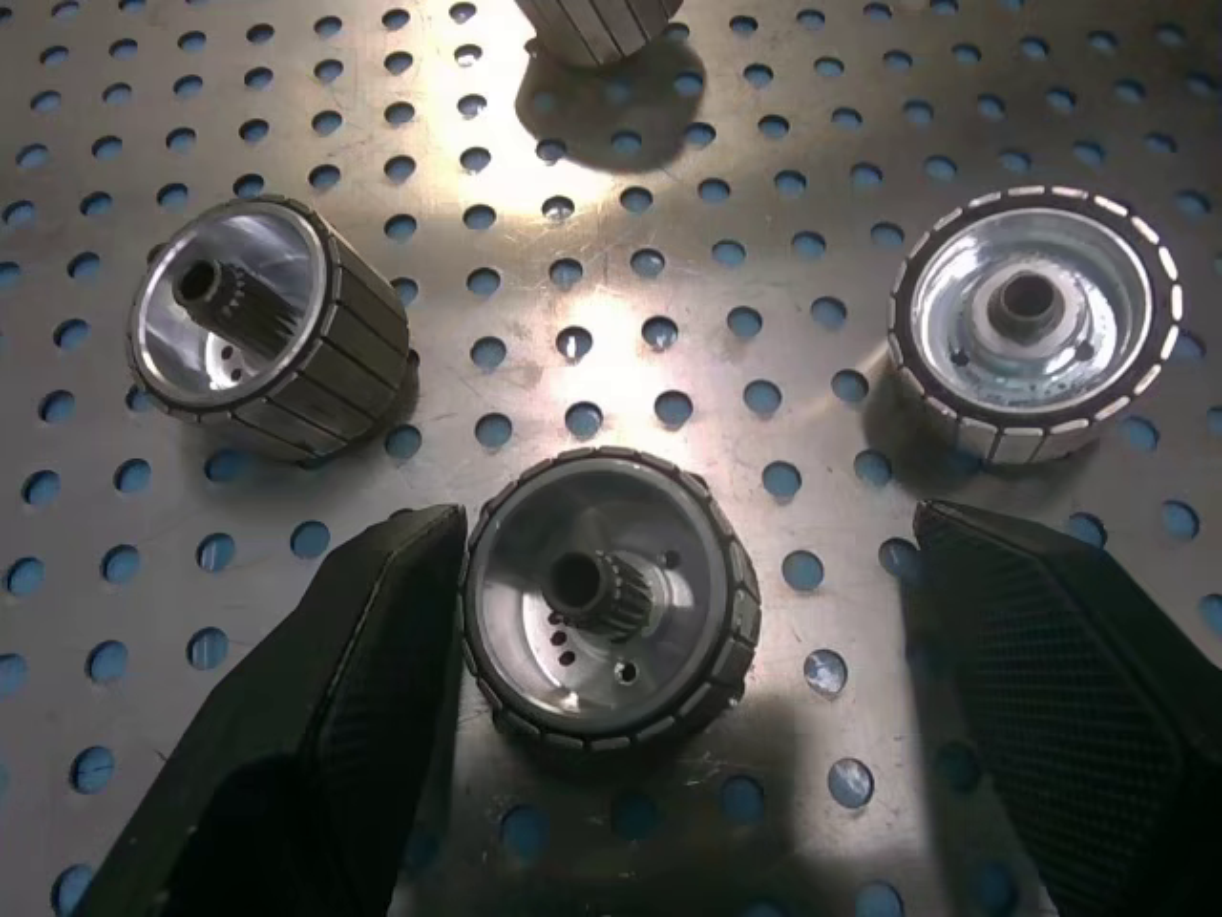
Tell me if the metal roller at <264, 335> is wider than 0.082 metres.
no
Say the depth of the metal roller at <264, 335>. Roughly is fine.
0.11 metres from the camera.
